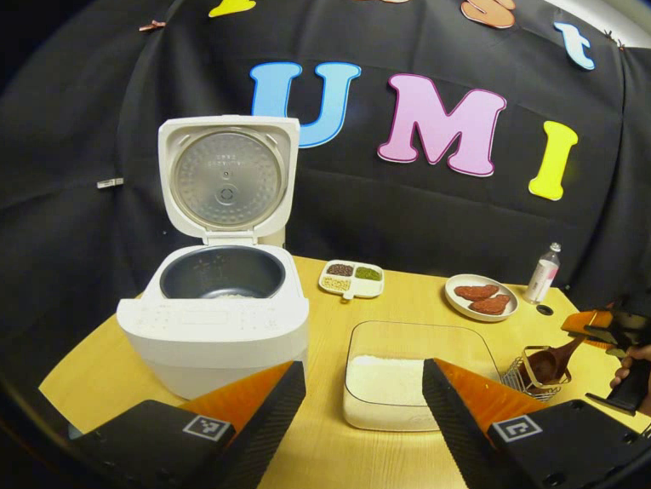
> Judging from the image, how far is the rice cooker located at (x=214, y=329) from the spot at pixel (x=215, y=348)? Measure in centimetres.
2.2 cm.
> What distance is the rice cooker located at (x=214, y=329) from the camera at? Measure in centimetres.
23.9 cm.
> Find out if the small divided dish located at (x=350, y=279) is farther than 34 cm from the camera
Yes.
> What's the distance to the spot at pixel (x=219, y=405) from the camera position? Measure in centimetres.
9.5 cm.
> So how far away from us is the spot at pixel (x=173, y=359) in this picture? Measure in centimetres.
23.0 cm.
> I'd like the distance from the camera to the spot at pixel (x=215, y=348). Measure in centimetres.
23.3 cm.
